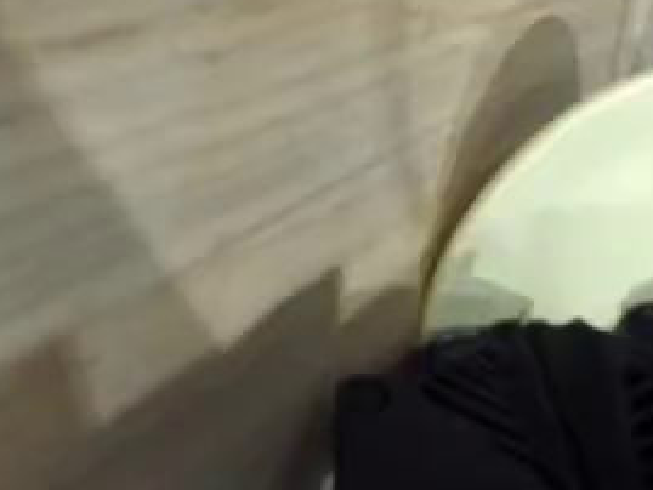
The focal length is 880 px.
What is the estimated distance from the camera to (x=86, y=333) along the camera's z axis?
102 millimetres

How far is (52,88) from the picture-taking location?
0.291 feet

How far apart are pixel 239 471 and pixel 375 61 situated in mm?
70

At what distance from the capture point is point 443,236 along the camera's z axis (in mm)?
177

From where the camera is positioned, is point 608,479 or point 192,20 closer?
point 192,20

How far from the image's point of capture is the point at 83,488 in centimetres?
11.0

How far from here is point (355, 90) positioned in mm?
141

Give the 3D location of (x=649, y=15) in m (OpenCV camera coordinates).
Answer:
(0.104, -0.074, 0.291)

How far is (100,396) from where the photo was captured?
0.353ft

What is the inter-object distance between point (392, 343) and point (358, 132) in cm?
4.2

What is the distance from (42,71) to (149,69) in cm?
1.5

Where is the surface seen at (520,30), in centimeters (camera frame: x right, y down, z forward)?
(4.3, -4.7, 19.6)

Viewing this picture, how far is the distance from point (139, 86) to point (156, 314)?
1.17 inches

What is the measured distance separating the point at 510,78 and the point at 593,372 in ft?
0.22

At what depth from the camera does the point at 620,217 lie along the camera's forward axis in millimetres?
199

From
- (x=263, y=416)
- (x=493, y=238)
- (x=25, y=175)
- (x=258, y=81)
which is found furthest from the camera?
(x=493, y=238)

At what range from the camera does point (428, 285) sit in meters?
0.18

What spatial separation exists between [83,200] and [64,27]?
1.9cm

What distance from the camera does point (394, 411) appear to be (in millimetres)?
165

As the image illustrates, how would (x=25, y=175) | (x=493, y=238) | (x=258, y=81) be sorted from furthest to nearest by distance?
(x=493, y=238), (x=258, y=81), (x=25, y=175)

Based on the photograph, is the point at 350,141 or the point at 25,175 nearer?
the point at 25,175

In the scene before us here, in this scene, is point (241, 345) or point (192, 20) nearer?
point (192, 20)

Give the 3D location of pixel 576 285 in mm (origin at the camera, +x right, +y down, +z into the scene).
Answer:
(57, 9, 202)
